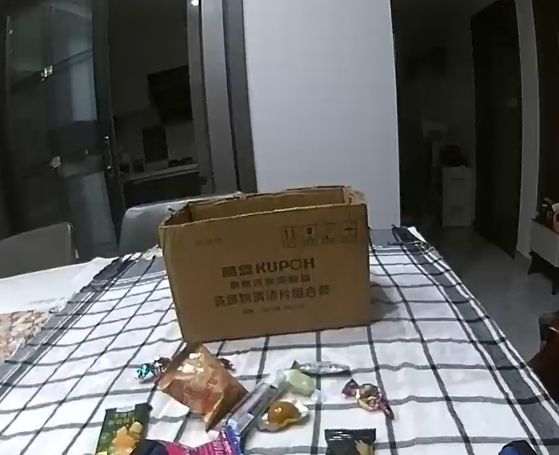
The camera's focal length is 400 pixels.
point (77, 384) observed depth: 41 cm
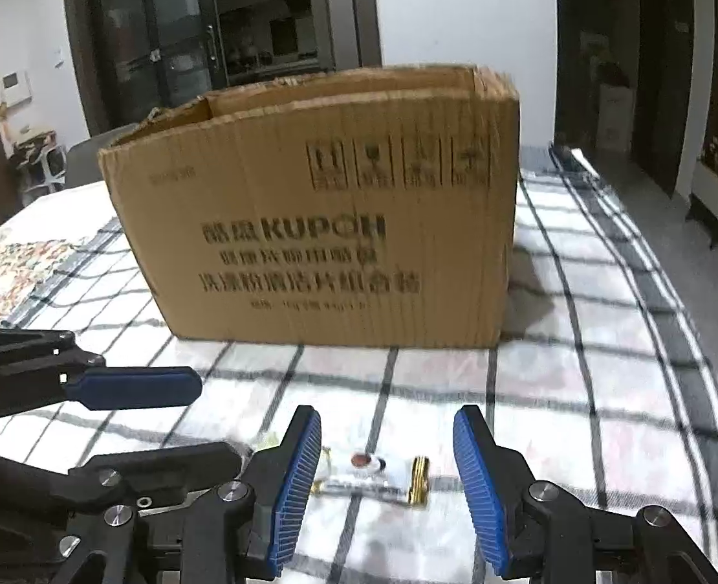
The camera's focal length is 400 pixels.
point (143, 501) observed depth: 10 cm
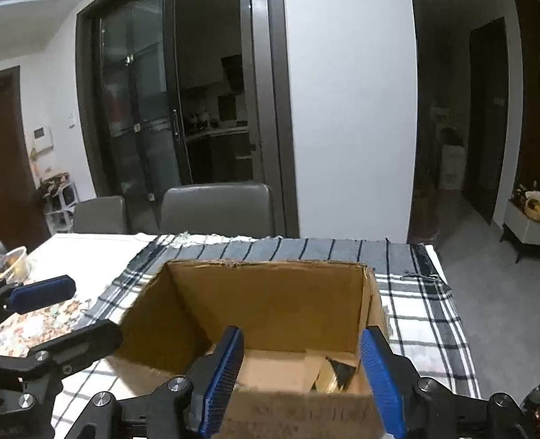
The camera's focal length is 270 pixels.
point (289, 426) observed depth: 16 cm
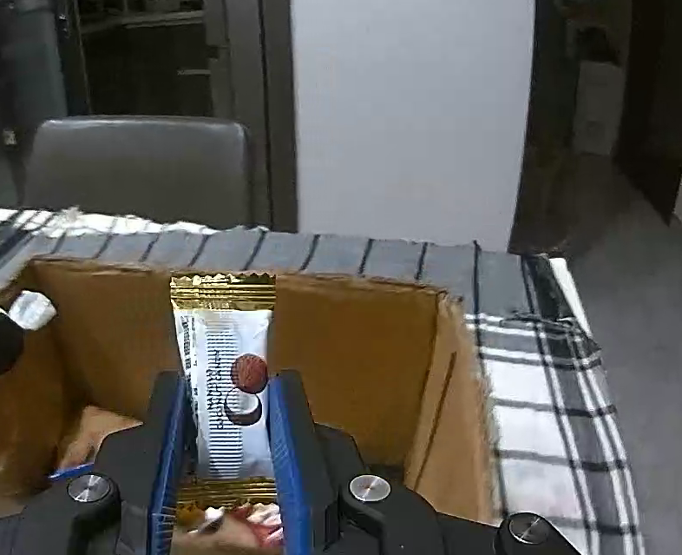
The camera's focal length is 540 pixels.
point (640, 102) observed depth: 272 cm
